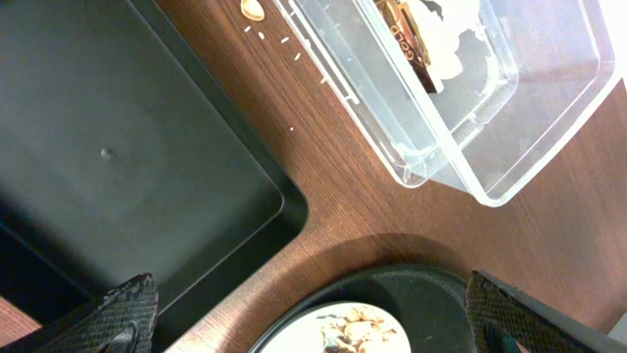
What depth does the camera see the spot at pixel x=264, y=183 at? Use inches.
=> Roughly 11.0 inches.
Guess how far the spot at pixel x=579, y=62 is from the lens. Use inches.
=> I'd say 11.3 inches.
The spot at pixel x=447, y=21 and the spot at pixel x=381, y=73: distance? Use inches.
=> Roughly 3.8 inches.
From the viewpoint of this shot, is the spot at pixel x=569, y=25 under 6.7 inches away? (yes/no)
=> no
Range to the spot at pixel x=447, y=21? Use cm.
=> Maybe 28.2 centimeters.
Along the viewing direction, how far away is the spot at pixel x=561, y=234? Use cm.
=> It's 44.2 centimeters away.
